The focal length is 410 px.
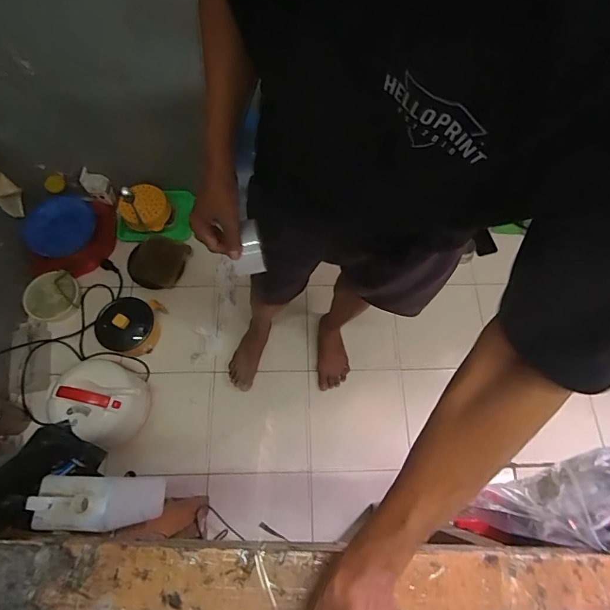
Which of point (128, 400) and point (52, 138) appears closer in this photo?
point (128, 400)

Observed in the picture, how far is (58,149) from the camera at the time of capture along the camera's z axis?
124.1 cm

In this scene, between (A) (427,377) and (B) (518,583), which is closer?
(B) (518,583)

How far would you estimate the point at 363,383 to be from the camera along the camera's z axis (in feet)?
4.25

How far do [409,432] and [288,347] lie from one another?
17.71 inches

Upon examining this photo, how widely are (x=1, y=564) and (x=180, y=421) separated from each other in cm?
79.4

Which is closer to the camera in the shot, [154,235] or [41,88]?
[41,88]

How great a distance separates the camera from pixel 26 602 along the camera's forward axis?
1.357ft

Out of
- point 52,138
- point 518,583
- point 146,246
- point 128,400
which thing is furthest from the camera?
point 146,246

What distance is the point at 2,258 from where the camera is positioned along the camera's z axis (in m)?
1.23

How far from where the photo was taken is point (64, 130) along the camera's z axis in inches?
48.58

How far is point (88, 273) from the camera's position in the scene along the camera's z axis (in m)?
1.38

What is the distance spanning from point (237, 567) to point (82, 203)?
1365 mm

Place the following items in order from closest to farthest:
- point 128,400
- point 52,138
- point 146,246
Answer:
point 128,400, point 52,138, point 146,246

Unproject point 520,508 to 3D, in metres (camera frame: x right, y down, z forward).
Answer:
(0.350, 0.330, 0.669)

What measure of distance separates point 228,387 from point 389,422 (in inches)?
20.04

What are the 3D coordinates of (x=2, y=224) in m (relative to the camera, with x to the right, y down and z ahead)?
(-0.910, -0.242, 1.236)

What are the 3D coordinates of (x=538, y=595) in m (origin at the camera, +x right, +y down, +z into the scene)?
(0.241, 0.300, 0.426)

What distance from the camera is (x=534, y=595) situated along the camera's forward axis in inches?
16.79

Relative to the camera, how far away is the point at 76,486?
1.618 feet

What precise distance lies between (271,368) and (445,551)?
2.964 feet

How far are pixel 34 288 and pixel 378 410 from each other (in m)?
1.15

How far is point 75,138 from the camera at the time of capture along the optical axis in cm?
127.9
